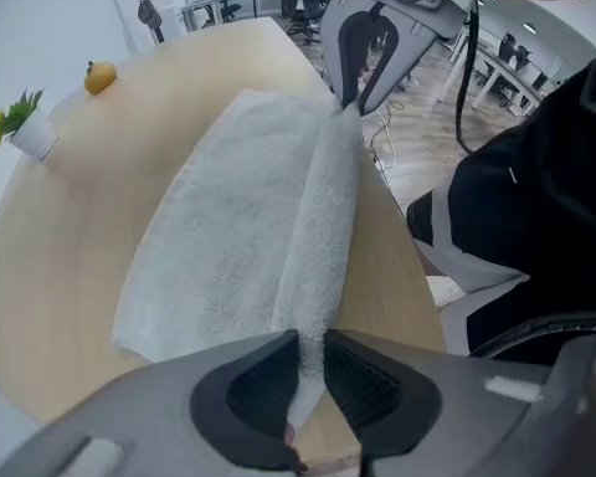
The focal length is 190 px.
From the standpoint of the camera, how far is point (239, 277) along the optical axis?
4.83 inches

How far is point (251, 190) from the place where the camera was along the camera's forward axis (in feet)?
0.482

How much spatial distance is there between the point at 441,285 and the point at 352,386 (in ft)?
3.824

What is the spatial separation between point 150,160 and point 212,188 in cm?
9.6

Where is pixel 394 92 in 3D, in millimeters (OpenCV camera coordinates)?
(1002, -1559, 1554)

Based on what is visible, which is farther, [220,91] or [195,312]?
[220,91]

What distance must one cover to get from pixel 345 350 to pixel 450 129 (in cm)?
227.4

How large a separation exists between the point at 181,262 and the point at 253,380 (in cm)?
10.0

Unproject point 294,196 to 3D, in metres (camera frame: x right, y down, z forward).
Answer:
(-0.002, -0.033, 0.144)

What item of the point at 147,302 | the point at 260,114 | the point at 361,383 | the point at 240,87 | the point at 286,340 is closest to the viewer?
the point at 361,383

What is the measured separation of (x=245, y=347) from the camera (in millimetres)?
85

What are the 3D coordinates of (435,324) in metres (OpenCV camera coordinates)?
(0.101, 0.064, 0.111)

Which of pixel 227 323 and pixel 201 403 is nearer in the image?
pixel 201 403

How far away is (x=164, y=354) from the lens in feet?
0.338

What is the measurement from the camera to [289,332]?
0.104 metres

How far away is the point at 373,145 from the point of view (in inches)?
48.53

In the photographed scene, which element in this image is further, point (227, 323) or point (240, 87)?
point (240, 87)

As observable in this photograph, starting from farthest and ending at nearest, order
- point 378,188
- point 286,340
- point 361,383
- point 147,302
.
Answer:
point 378,188, point 147,302, point 286,340, point 361,383

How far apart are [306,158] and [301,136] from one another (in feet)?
0.102

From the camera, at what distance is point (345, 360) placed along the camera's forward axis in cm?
8.3

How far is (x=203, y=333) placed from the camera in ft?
0.358

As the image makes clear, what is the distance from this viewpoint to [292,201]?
5.61 inches

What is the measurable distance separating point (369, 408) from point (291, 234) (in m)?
0.116
